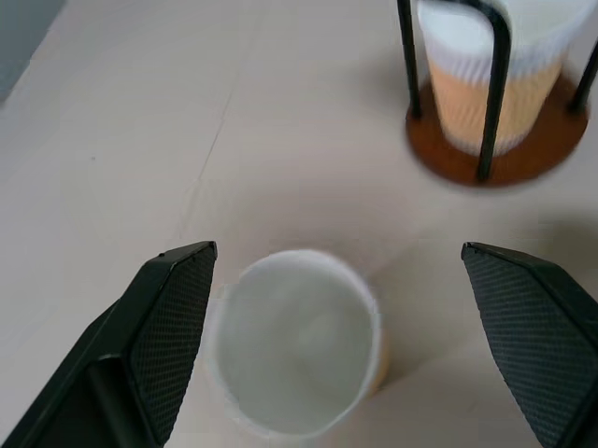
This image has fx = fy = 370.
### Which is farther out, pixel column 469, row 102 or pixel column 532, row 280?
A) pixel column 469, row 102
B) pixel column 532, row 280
A) pixel column 469, row 102

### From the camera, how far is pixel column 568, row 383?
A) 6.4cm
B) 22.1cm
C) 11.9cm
A) 6.4cm

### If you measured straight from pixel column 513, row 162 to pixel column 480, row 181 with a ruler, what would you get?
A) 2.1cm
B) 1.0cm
A) 2.1cm

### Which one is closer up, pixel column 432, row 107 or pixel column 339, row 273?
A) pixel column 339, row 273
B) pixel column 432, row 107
A) pixel column 339, row 273

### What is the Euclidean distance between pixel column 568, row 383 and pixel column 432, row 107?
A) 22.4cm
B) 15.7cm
A) 22.4cm

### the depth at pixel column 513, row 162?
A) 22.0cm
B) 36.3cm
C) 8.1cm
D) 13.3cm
A) 22.0cm

